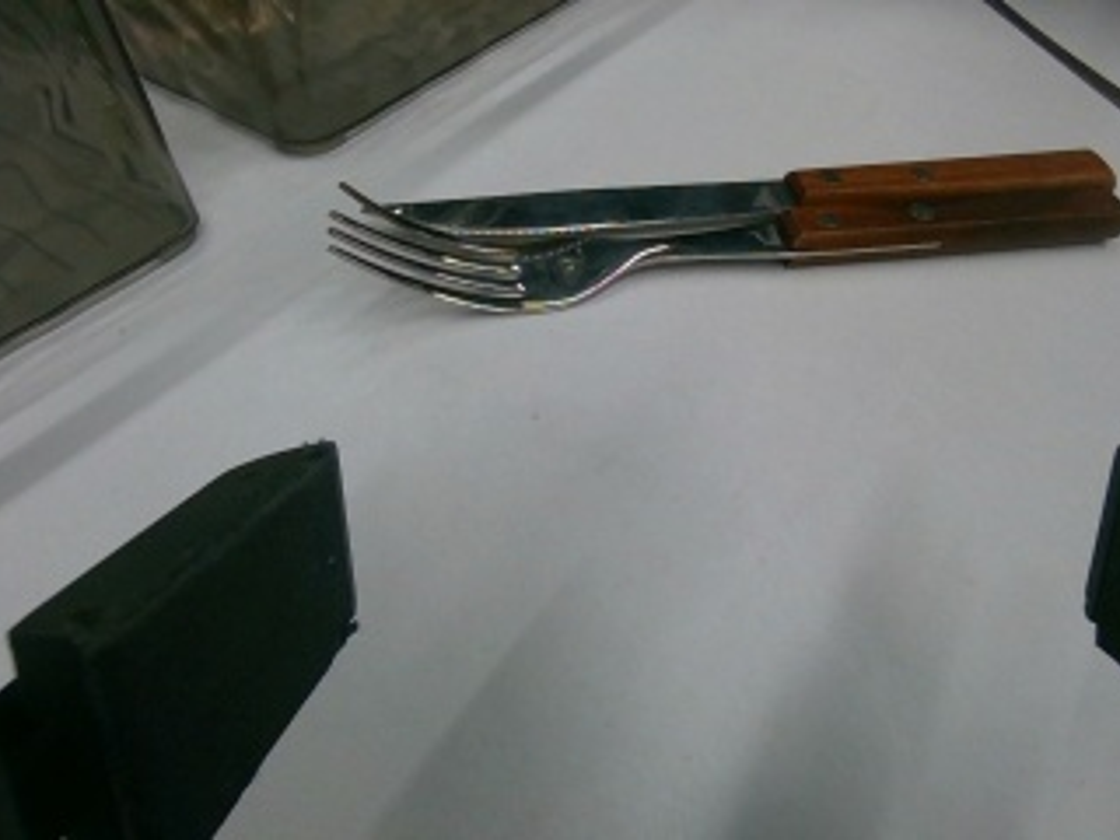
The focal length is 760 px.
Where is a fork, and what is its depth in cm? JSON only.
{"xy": [488, 278], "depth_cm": 17.5}
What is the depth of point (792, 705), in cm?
12.6
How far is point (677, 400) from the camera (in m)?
0.163
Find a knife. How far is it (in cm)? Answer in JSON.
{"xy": [999, 183], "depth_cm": 20.1}
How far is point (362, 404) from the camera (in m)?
0.154
